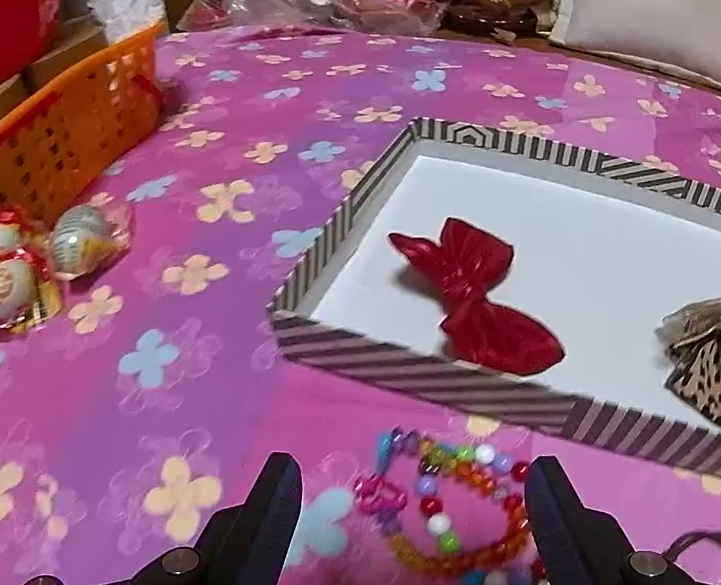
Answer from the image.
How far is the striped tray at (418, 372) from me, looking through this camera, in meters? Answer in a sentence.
The striped tray at (418, 372) sits 0.218 meters from the camera.
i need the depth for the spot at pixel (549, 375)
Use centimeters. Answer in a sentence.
The spot at pixel (549, 375) lies at roughly 23.8 centimeters from the camera.
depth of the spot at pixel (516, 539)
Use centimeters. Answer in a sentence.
In this image, the depth of the spot at pixel (516, 539) is roughly 17.8 centimeters.
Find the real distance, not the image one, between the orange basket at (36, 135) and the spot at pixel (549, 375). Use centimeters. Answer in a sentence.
The distance from the orange basket at (36, 135) to the spot at pixel (549, 375) is 41.4 centimeters.
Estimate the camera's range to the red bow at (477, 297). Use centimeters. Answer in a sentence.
The range from the camera to the red bow at (477, 297) is 25.0 centimeters.
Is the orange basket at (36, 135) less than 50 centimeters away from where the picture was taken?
yes
